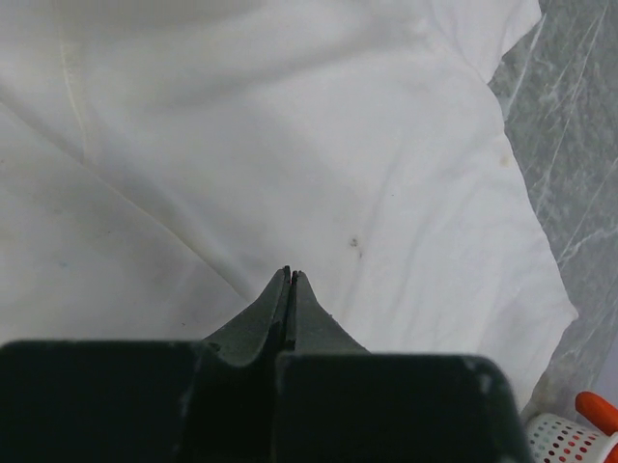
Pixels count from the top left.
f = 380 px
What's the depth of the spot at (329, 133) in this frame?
21 cm
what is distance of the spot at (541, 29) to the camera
30 cm
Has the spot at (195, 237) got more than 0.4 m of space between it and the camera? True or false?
false
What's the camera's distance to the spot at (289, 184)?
20 cm
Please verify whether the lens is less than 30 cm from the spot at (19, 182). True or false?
true
